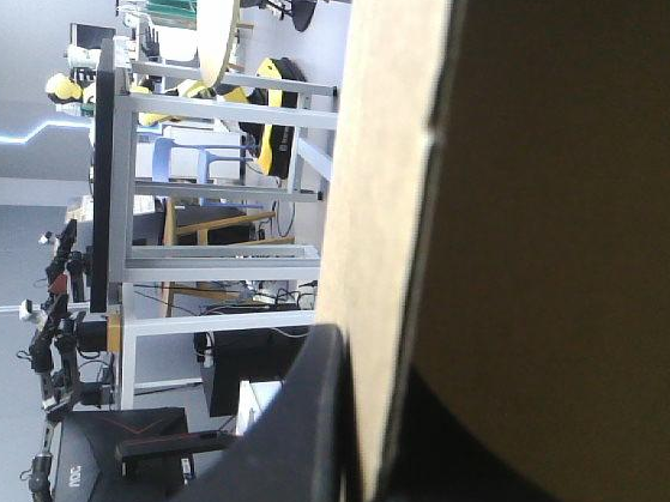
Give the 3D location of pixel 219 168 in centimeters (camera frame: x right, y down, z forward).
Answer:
(-86.2, -62.3, 443.6)

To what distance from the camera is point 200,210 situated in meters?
3.680

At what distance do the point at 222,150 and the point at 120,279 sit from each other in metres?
2.452

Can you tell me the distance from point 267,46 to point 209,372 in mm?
2397

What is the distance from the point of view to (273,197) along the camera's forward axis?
10.928 ft

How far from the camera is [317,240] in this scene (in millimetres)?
3270

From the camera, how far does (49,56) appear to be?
4.763 m

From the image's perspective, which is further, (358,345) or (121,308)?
(121,308)

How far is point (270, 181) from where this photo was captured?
393.5 centimetres

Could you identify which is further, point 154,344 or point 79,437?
point 154,344

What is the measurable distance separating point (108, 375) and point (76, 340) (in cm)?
53.6

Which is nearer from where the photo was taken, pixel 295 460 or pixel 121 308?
pixel 295 460

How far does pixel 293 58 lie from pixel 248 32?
1159mm

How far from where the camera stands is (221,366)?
2.576 meters

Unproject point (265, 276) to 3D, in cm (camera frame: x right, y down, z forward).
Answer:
(-27.5, 9.9, 236.5)

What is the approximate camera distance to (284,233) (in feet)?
12.345

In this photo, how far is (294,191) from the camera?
129.73 inches
